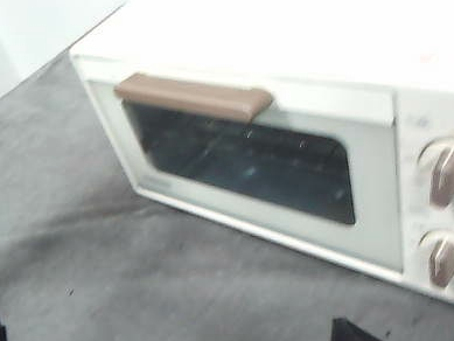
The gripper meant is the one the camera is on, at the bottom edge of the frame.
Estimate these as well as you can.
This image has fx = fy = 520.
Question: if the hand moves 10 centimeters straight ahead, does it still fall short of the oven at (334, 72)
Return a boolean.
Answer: True

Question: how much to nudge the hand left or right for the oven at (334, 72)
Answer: Right 9.9 centimeters

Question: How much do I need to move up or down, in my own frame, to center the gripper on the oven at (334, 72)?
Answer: Up 3.5 centimeters

